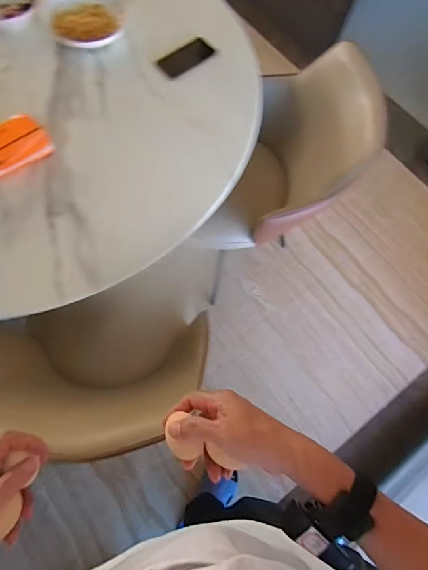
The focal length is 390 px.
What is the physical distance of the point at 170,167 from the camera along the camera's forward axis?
3.000 ft

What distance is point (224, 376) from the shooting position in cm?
144.5

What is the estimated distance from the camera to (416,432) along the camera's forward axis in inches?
55.08

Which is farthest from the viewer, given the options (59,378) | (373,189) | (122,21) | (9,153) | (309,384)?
(373,189)

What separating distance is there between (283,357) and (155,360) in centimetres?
67.4

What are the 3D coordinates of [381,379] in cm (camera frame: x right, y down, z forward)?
(61.4, 34.4, 148.3)

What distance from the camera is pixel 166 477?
4.287 feet

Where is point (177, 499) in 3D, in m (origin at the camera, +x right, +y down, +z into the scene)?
(-0.125, 0.708, 1.302)

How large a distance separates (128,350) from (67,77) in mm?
694

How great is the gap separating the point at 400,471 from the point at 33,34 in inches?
67.31

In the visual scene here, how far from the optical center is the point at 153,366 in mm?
975

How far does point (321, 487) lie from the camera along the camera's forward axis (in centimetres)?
38.8

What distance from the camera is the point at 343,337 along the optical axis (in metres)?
1.549

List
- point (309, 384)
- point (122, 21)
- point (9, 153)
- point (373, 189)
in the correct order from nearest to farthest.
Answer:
point (9, 153)
point (122, 21)
point (309, 384)
point (373, 189)

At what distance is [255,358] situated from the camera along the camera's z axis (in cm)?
148.1

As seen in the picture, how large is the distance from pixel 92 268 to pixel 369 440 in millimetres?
1146

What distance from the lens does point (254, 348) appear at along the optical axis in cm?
148.8

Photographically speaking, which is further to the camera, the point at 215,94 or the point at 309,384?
the point at 309,384

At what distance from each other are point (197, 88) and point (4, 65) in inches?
18.80

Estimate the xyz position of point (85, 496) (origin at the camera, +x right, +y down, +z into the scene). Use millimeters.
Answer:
(-424, 694, 1269)

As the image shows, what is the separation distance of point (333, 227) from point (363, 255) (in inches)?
6.88

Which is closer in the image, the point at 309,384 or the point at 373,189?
the point at 309,384

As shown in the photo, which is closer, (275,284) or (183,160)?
(183,160)
